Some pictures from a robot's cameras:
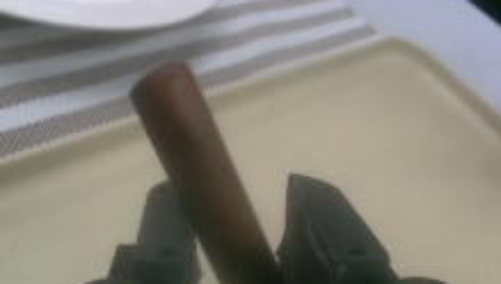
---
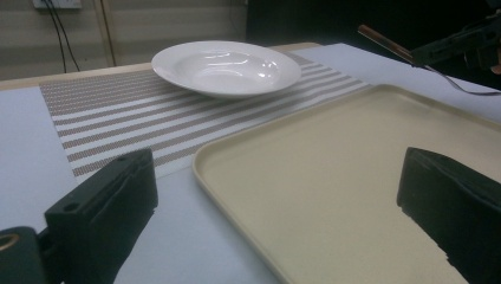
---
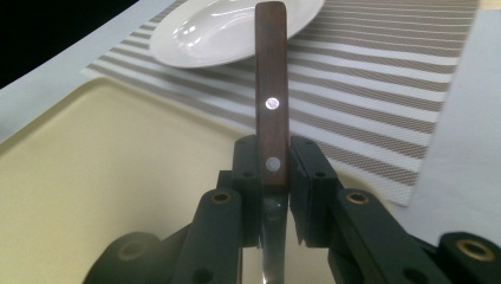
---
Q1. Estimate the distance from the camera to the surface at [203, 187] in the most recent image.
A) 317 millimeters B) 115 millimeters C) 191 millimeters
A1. C

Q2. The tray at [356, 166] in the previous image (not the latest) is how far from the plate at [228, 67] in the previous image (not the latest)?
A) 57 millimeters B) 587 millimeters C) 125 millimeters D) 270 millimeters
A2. D

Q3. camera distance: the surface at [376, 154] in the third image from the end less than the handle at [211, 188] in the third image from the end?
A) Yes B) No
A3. B

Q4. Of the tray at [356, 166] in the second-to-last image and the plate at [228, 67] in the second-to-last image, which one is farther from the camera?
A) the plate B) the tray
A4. A

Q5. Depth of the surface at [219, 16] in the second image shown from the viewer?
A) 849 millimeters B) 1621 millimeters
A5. B

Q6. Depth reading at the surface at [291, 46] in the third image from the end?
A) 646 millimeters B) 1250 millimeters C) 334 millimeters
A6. C

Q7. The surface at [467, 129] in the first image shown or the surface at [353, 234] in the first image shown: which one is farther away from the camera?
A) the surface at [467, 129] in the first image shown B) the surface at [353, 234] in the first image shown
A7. A

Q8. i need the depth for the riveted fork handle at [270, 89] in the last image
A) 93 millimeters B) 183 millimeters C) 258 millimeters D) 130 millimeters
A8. A

